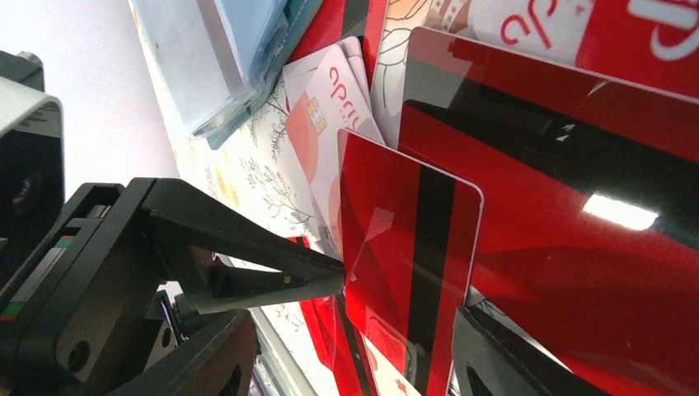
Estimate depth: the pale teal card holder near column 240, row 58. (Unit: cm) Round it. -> 13 centimetres
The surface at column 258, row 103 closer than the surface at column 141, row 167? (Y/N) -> Y
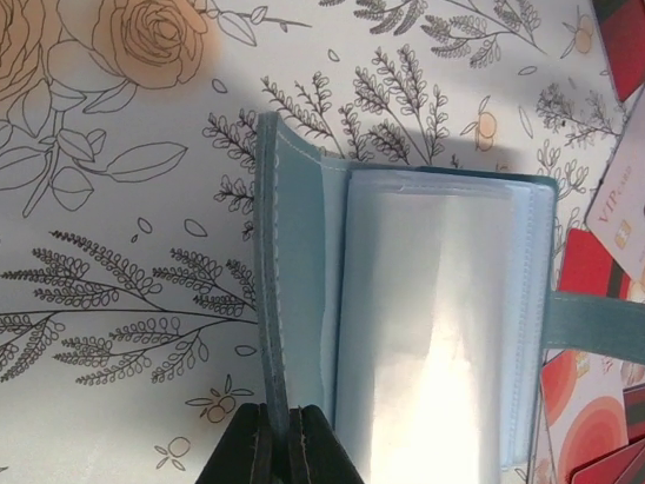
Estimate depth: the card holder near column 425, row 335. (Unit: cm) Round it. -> 15 centimetres
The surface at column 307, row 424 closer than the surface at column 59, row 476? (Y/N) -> Y
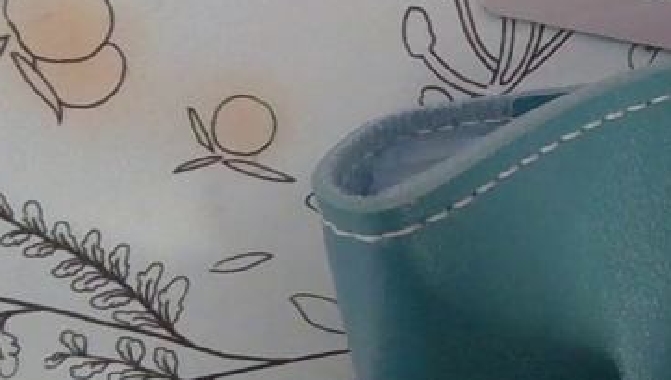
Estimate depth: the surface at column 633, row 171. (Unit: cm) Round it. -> 8 centimetres
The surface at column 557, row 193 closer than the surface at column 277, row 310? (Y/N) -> Y
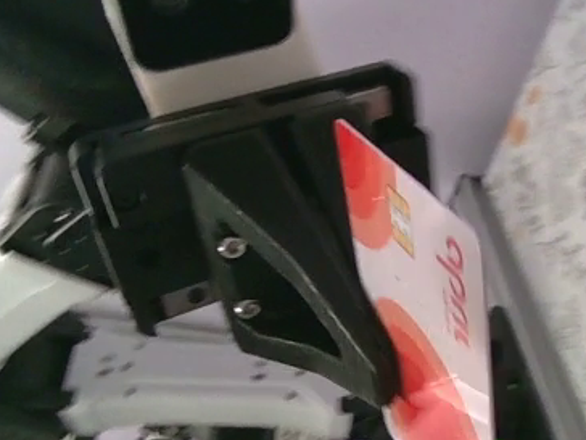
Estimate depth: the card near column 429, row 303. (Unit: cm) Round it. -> 12 centimetres
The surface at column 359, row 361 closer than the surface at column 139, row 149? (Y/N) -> Y
